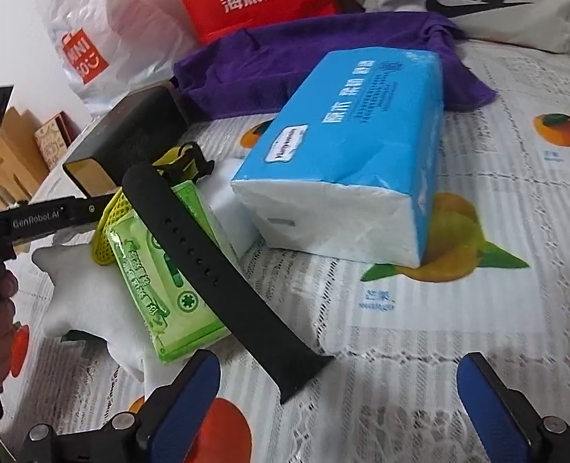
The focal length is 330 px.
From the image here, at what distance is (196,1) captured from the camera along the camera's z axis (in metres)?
0.423

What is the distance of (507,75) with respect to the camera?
254mm

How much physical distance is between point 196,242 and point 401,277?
10.1 centimetres

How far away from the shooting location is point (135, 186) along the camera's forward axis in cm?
15.1

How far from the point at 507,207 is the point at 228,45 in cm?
45.9

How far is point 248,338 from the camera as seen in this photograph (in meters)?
0.141

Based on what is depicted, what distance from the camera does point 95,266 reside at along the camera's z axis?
0.176 meters

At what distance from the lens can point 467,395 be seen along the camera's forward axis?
0.286ft

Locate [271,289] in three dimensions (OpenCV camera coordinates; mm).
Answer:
(-8, 31, 176)

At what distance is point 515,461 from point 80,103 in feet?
3.306

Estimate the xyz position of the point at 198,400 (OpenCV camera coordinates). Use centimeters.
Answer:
(-2.9, 5.1, 9.1)

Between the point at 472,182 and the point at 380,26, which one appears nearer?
the point at 472,182

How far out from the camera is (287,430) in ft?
0.416

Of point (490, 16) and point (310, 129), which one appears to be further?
point (490, 16)

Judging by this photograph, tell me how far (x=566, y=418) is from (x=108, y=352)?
25.9cm

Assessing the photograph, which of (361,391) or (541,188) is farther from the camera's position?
(541,188)

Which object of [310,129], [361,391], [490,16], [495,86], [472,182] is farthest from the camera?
[490,16]

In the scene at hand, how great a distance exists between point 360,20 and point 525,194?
0.342 meters

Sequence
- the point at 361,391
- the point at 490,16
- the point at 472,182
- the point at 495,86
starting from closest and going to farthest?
1. the point at 361,391
2. the point at 472,182
3. the point at 495,86
4. the point at 490,16

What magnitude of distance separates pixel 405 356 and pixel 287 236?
8.7 cm

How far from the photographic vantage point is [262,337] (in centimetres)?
14.1

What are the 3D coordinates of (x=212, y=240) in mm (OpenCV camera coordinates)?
(-34, 4, 151)

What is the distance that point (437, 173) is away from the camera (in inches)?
7.60
